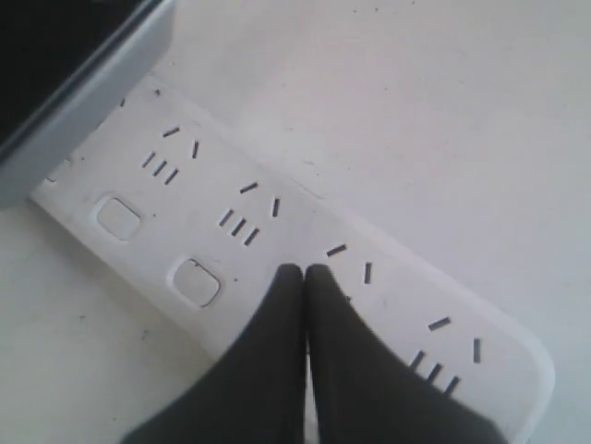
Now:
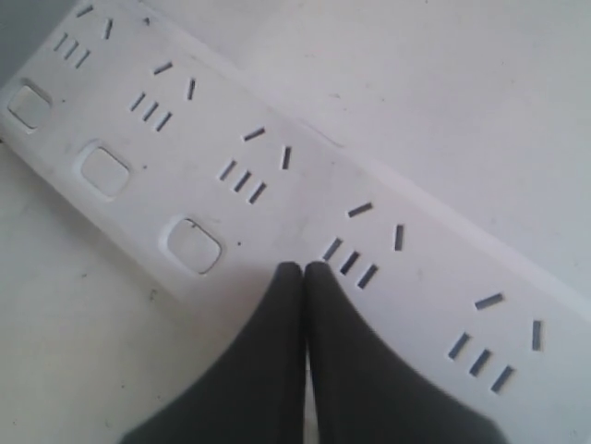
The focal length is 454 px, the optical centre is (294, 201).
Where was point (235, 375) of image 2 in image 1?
on the gripper
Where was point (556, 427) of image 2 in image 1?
out of view
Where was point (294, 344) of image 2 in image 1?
on the gripper
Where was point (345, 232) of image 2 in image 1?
hidden
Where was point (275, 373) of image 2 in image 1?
on the gripper
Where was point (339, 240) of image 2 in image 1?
hidden
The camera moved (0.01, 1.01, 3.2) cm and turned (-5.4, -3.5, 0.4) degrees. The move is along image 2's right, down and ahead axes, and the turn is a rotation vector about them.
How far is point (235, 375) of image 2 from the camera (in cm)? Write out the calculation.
Match in image 1: it moves with the camera, so can't triangulate
Depth ≈ 7.7 cm
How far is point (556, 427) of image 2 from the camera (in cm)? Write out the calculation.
Match in image 1: out of view, so can't triangulate
Depth ≈ 12.1 cm
